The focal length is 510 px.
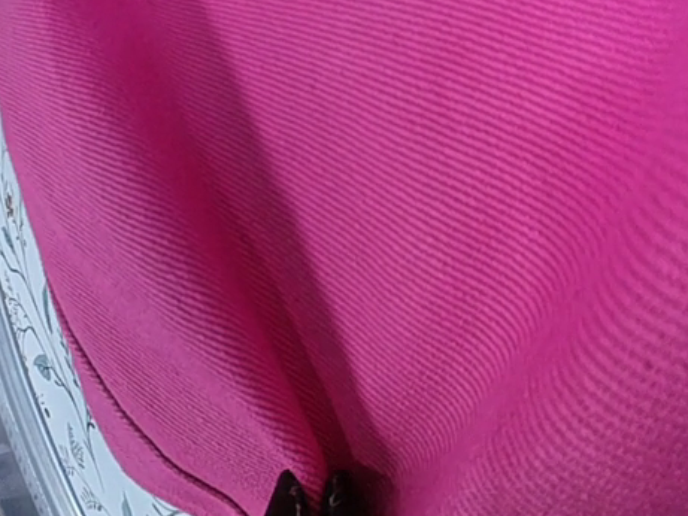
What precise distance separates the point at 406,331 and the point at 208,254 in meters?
0.041

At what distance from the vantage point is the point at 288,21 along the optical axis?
0.086m

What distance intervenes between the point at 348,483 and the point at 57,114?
101 millimetres

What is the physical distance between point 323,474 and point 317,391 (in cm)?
1.6

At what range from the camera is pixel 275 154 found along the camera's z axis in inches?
3.68

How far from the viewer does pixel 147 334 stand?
0.334 feet

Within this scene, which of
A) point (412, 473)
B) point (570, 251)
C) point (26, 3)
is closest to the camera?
point (570, 251)

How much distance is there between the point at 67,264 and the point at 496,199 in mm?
99

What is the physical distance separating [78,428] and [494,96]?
0.764 feet

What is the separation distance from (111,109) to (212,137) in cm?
2.4

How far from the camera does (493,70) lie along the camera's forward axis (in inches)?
2.62

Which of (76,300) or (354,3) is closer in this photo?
(354,3)

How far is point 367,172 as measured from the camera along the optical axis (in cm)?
8.2

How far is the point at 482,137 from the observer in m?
0.070

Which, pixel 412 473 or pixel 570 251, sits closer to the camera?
pixel 570 251

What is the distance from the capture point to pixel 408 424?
0.084 m

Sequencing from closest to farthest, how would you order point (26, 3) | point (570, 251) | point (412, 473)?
point (570, 251)
point (412, 473)
point (26, 3)

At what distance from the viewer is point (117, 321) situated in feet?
0.348

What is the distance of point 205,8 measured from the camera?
9.9 cm

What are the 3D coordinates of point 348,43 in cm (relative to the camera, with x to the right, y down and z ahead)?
(0.1, -3.5, 8.0)

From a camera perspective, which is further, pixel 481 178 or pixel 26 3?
pixel 26 3

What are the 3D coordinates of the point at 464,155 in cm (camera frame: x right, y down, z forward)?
(1.8, -1.5, 7.2)

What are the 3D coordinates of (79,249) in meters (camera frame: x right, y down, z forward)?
(-0.061, -0.001, 0.107)
